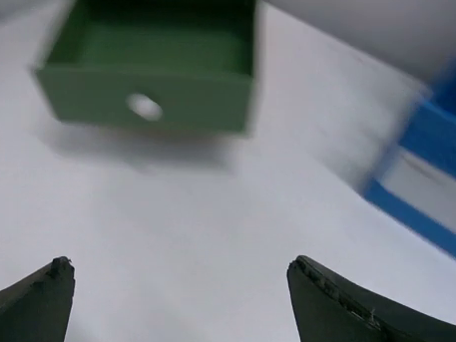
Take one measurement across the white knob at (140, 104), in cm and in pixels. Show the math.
True size ≈ 3.1 cm
Endpoints: (128, 96), (159, 117)
Size in pixels = √((159 - 128)² + (117 - 96)²) = 37 px
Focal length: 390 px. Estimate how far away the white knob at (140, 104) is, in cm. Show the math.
Distance from the camera = focal length × true size / size in pixels = 390 × 3.1 / 37 = 32.7 cm
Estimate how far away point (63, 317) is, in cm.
13.5
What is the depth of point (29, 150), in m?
0.44
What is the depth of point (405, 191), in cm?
35.1
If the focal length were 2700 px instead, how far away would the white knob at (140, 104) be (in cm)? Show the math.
Distance from the camera = focal length × true size / size in pixels = 2700 × 3.1 / 37 = 226.2 cm
